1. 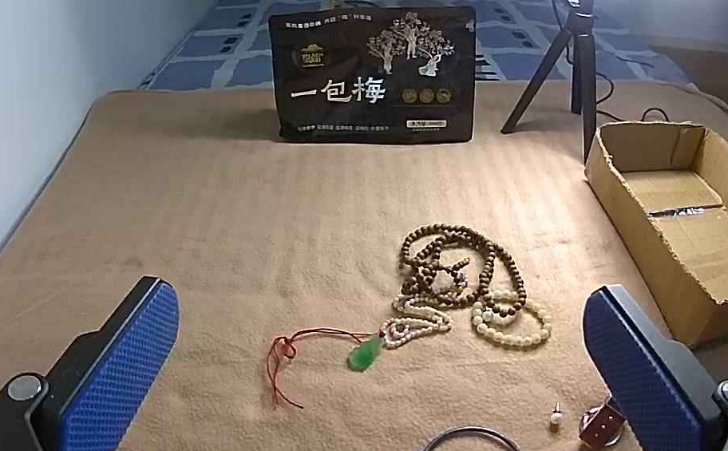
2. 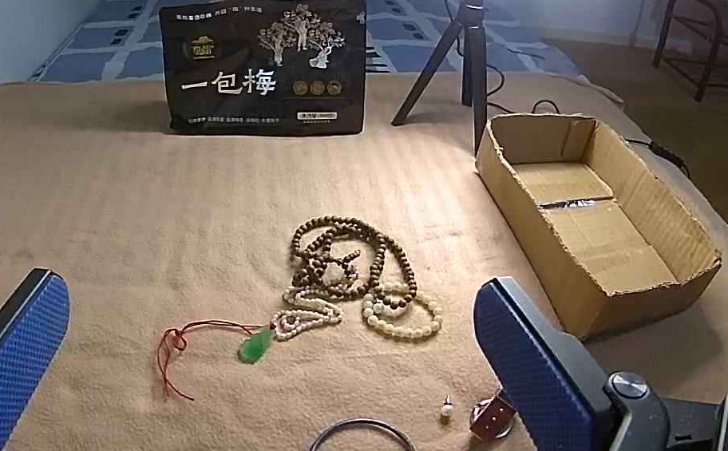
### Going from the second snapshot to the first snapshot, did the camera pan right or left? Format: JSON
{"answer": "left"}

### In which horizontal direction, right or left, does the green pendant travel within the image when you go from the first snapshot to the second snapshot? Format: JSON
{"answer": "left"}

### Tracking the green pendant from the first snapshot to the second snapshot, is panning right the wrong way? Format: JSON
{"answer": "yes"}

